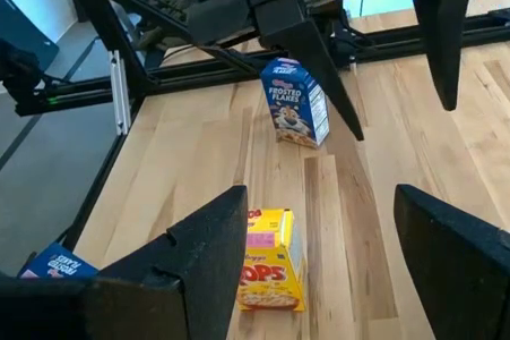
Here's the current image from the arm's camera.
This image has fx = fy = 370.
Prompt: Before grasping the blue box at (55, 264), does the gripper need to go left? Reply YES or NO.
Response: YES.

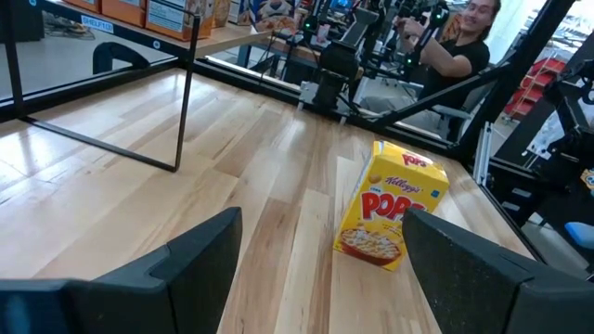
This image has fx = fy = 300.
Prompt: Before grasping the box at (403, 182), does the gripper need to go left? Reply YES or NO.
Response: NO.

